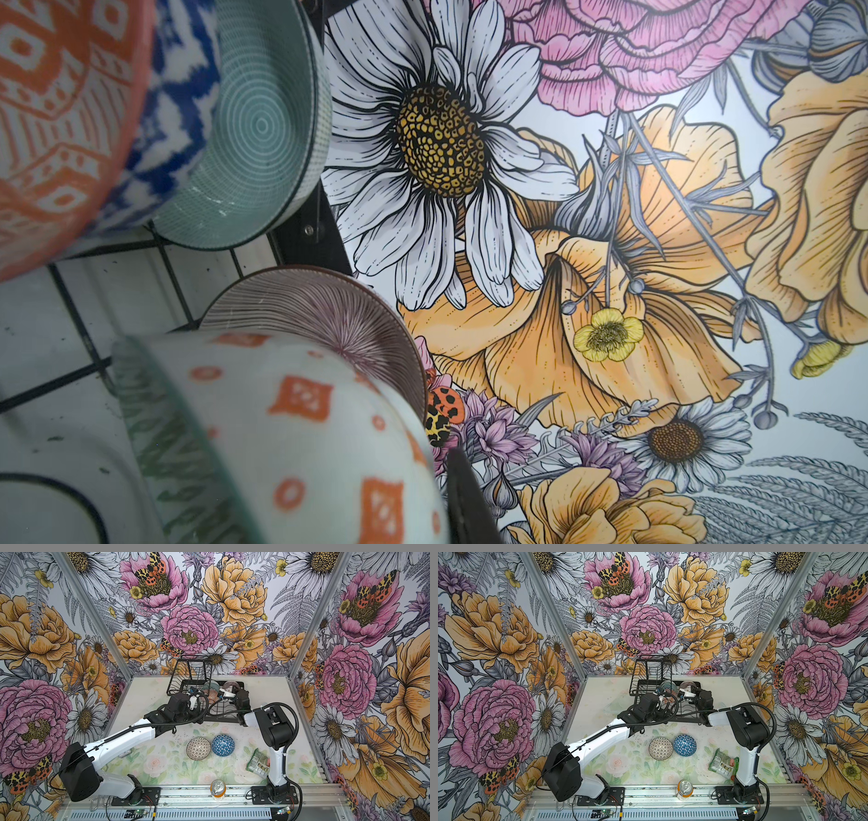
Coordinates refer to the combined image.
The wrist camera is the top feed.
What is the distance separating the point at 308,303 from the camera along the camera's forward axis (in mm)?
165

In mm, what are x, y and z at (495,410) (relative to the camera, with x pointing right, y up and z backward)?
(75, -160, -374)

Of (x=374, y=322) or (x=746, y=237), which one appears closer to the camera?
(x=374, y=322)

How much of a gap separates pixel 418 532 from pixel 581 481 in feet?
1.390

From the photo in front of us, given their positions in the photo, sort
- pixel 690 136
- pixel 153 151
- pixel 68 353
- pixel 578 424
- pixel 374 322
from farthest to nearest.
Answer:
pixel 578 424 → pixel 690 136 → pixel 374 322 → pixel 68 353 → pixel 153 151

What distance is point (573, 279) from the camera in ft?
1.049

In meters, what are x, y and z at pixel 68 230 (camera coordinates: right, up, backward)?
(-0.074, 0.008, -0.060)

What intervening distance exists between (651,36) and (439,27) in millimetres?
173

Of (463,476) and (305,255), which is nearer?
(463,476)

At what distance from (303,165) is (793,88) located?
1.221 feet

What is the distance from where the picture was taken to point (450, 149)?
309 millimetres

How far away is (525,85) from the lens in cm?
28.6

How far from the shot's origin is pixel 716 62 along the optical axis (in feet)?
0.860

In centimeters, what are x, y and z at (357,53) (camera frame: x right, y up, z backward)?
(-7.4, 19.4, -30.4)

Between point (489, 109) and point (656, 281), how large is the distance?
8.80 inches

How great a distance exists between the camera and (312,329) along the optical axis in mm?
177

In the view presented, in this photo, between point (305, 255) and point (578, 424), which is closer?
point (305, 255)

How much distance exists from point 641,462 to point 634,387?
0.314 ft

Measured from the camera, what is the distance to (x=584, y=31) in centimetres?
27.1

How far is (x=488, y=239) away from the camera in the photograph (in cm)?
32.4

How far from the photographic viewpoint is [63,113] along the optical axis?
0.101 metres

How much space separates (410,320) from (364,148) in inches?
7.21

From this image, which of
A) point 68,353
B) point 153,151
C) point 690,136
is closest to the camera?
point 153,151
